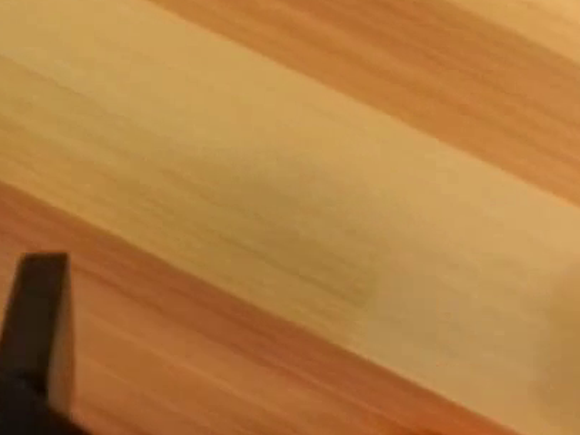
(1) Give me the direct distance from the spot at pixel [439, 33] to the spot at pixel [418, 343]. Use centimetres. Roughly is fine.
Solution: About 8 cm.
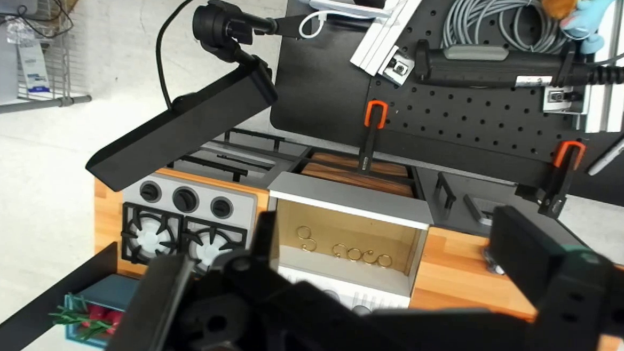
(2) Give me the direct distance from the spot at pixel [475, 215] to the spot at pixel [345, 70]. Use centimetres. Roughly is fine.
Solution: About 49 cm.
